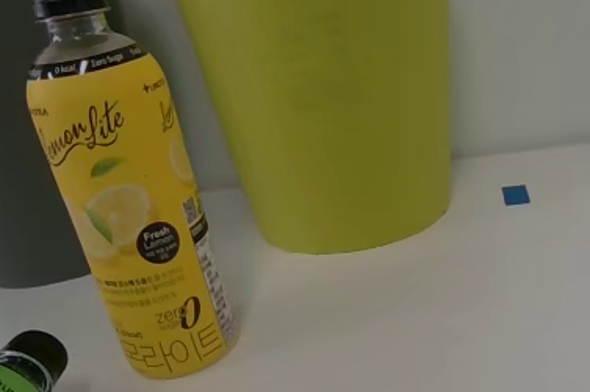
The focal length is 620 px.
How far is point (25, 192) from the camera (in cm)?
42.5
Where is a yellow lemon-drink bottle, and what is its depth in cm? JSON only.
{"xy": [107, 124], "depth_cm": 27.2}
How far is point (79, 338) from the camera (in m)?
0.386
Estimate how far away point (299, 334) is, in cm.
35.4
